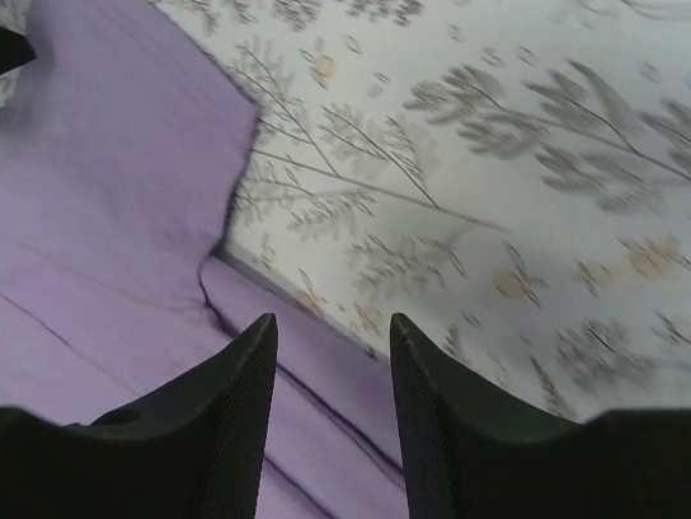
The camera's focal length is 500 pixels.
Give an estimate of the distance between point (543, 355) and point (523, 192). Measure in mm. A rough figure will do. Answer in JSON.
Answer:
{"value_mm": 55}
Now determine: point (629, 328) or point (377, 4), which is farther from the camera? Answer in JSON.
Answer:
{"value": "point (377, 4)"}
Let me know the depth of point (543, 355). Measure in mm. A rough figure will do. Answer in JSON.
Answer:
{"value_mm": 168}
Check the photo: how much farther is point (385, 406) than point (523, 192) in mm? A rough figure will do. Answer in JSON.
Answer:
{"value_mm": 40}
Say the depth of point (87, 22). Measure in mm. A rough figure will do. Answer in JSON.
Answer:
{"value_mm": 265}
